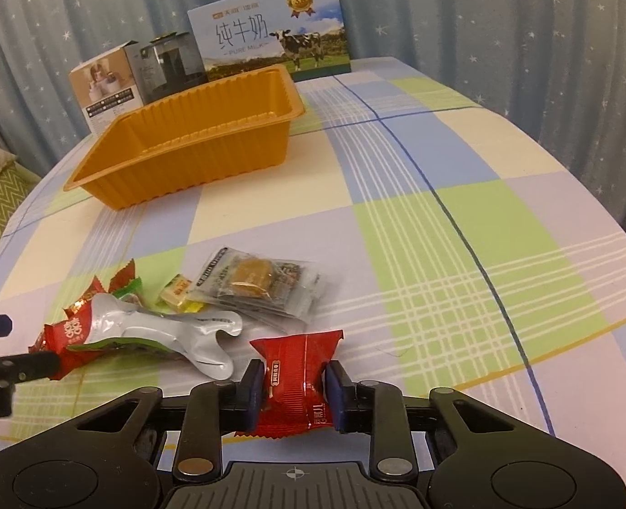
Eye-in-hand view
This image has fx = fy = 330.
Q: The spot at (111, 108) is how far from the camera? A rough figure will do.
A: The camera is 560 millimeters from the spot at (111, 108).
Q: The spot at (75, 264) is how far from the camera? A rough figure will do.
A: The camera is 300 millimeters from the spot at (75, 264).
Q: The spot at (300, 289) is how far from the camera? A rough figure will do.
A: The camera is 200 millimeters from the spot at (300, 289).
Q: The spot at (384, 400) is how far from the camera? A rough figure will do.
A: The camera is 82 millimeters from the spot at (384, 400).
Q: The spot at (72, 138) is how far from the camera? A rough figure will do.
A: The camera is 1046 millimeters from the spot at (72, 138).
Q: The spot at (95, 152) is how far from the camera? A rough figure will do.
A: The camera is 359 millimeters from the spot at (95, 152).
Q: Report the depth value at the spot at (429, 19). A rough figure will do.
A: 640 millimeters, roughly.
